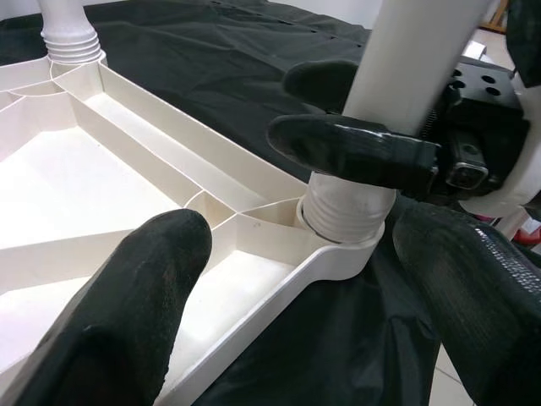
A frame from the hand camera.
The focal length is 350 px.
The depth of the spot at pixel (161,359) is 6.7 centimeters.
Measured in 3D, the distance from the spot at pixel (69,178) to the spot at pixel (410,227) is 23.5 centimeters.
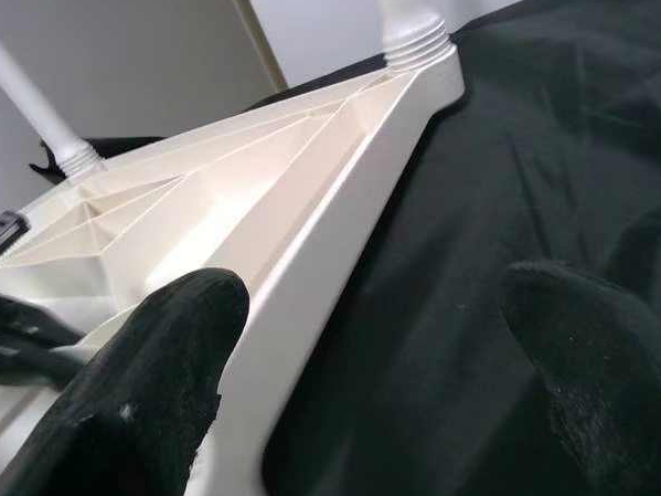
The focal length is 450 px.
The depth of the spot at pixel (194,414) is 7.4 centimeters.
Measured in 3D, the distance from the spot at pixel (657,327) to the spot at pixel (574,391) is 1.8 centimeters.
